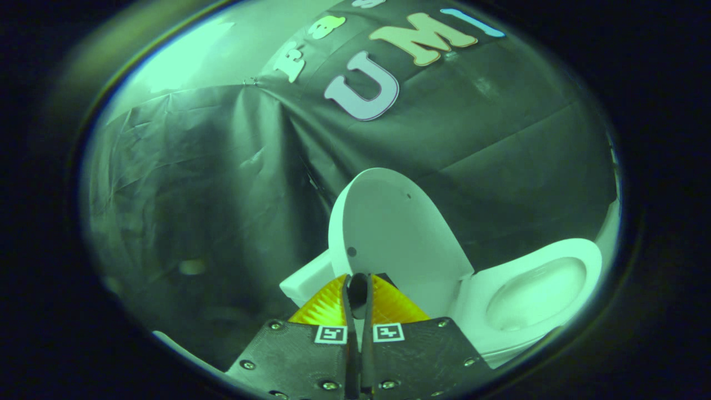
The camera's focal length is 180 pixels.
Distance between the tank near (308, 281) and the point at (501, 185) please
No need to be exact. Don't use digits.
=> Six hundred forty-three millimetres.
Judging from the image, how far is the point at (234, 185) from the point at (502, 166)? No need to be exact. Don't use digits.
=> Nine hundred thirty-one millimetres.
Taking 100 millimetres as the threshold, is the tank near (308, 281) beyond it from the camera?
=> Yes.
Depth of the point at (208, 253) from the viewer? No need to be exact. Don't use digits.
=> Four hundred thirty-eight millimetres.
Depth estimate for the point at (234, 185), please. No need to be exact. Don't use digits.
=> Five hundred thirty-seven millimetres.
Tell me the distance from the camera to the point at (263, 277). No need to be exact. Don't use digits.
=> Five hundred sixteen millimetres.
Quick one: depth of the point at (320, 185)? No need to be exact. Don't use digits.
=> Seven hundred sixty-three millimetres.
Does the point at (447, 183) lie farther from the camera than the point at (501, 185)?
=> Yes.
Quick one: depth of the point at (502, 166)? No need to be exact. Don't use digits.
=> Four hundred fifty-seven millimetres.
